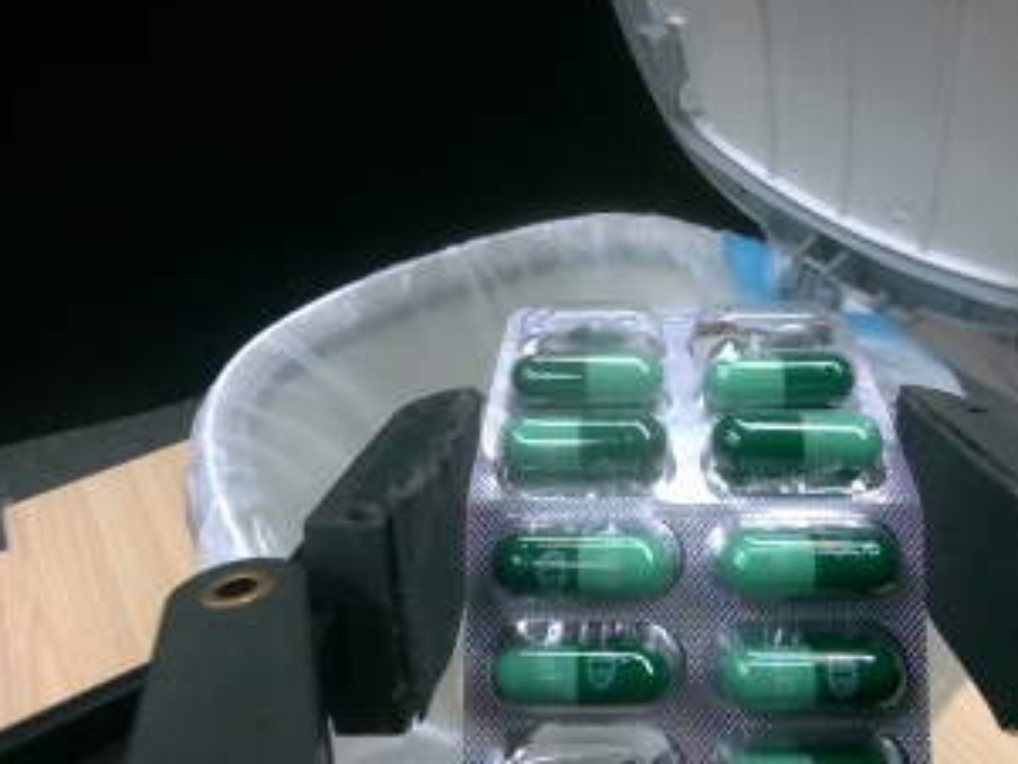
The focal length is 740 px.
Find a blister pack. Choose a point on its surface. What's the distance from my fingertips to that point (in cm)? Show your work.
Where the fingertips would meet: at (679, 427), depth ≈ 11.2 cm
Blister pack: at (695, 647), depth ≈ 7.6 cm
Forward = object depth − fingertip depth = 7.6 − 11.2 = -3.6 cm
Right of the fingertips ≈ -0.1 cm
Down from the fingertips ≈ 2.1 cm
Distance = √(forward² + right² + down²) = √((-3.6)² + (-0.1)² + 2.1²) = 4.2 cm
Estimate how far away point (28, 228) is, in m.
0.67
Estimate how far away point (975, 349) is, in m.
1.70
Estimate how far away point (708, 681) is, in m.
0.07
